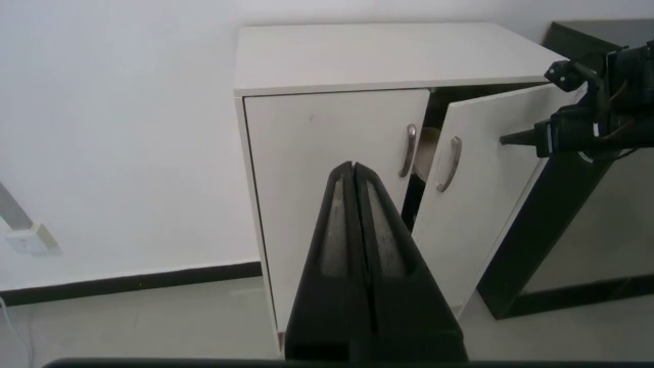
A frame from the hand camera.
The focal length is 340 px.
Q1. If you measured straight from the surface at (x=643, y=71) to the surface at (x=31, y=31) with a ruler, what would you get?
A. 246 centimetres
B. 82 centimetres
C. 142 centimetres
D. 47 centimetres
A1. B.

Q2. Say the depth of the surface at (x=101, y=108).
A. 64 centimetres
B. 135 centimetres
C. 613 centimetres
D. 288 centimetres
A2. A.

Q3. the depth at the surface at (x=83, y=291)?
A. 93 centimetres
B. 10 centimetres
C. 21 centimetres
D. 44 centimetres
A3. A.

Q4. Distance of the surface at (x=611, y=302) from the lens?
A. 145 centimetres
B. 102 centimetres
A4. B.

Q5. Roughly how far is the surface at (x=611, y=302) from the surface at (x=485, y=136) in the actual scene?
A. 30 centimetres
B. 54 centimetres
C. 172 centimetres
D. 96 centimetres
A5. D.

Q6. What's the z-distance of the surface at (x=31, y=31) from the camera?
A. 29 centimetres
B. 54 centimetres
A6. B.

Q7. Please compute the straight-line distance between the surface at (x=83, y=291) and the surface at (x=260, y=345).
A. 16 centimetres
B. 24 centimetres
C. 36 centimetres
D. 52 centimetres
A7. D.

